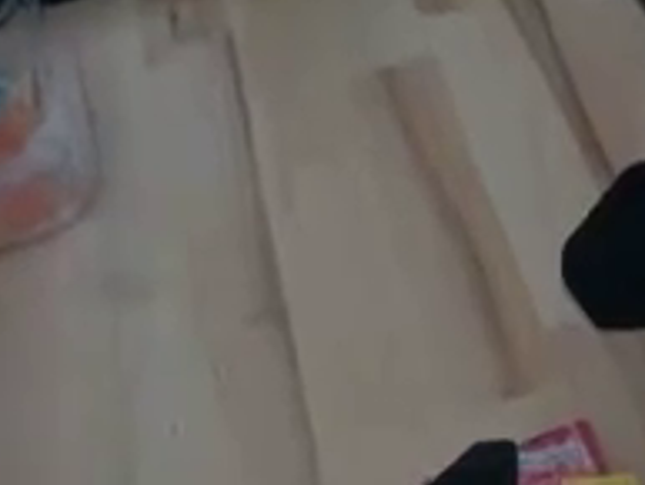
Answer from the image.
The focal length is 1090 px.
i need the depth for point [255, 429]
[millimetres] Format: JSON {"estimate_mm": 410}
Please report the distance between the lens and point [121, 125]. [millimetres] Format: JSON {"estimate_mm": 547}
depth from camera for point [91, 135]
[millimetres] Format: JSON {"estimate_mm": 545}
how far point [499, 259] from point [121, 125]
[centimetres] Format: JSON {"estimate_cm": 20.9}
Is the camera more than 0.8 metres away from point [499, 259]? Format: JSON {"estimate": false}
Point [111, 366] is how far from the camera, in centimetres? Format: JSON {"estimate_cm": 44.8}
